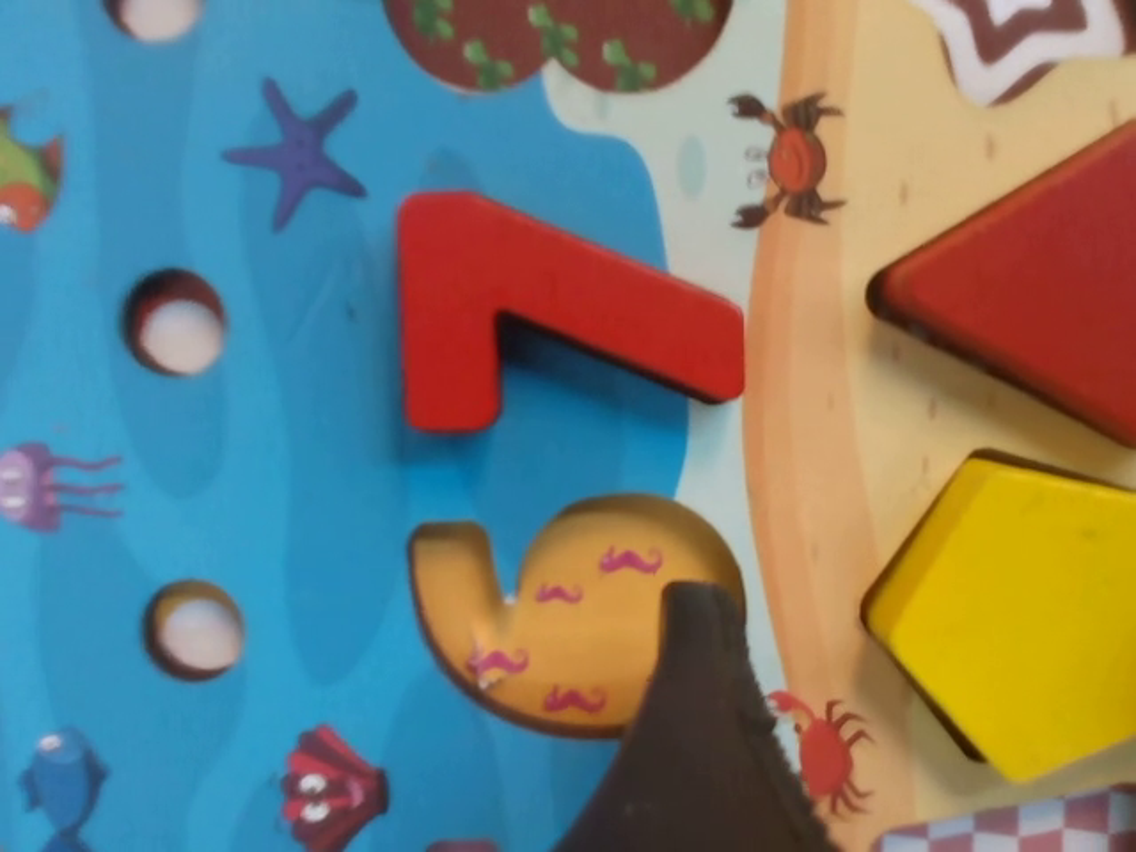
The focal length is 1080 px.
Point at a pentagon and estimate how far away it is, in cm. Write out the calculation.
Position in the image: (1021, 613)
Opposite edges: (998, 453), (998, 771)
Size in pixels = 771 - 453 = 318 px
Physical size ≈ 3.6 cm
Depth = focal length × physical size / size in pixels = 1080 × 3.6 / 318 = 12.2 cm
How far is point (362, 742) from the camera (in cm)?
13.4
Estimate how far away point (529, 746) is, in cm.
13.3
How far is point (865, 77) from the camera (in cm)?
12.4
